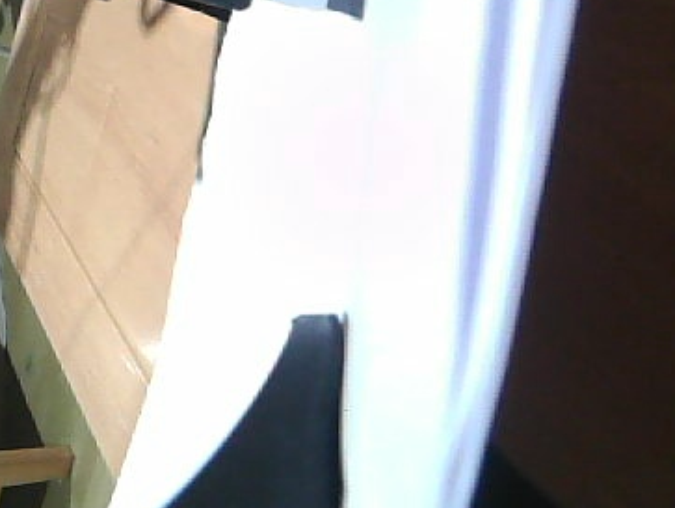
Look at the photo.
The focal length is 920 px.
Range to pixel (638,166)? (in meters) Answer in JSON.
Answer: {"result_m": 0.164}
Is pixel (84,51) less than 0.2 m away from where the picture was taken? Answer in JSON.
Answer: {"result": false}
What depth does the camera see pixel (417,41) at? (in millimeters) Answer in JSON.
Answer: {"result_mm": 81}
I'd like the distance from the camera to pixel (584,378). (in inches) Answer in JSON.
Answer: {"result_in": 6.8}
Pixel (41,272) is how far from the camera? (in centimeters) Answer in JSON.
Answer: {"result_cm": 40.3}
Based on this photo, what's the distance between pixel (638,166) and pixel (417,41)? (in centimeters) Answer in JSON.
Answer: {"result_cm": 9.5}
